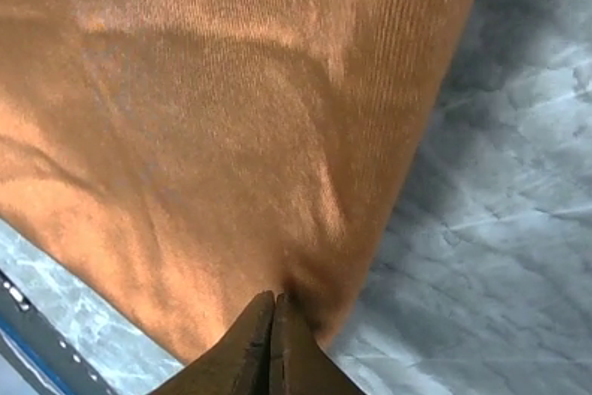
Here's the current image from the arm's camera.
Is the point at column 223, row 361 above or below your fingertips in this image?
In the image, the point at column 223, row 361 is below the fingertips.
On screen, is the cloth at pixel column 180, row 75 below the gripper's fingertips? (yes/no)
No.
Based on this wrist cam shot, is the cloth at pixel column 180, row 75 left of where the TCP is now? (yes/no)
Yes
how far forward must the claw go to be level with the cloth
I'd say 3.4cm.
